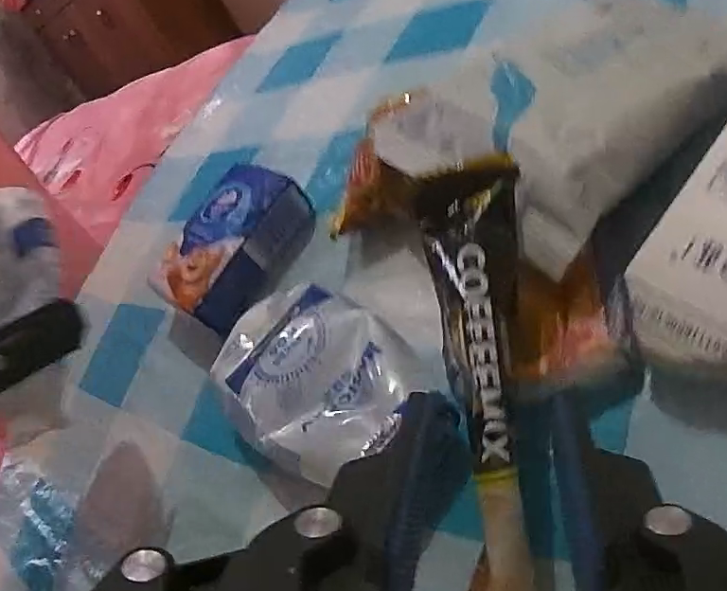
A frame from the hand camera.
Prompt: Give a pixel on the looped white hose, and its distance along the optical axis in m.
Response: I can't tell, because I don't see any looped white hose.

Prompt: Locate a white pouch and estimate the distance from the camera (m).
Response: x=601, y=112, 0.158 metres

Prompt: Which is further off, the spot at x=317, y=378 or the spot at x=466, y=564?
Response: From the camera's viewpoint, the farther of the spot at x=317, y=378 and the spot at x=466, y=564 is the spot at x=317, y=378.

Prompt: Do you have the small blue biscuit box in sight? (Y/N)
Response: Y

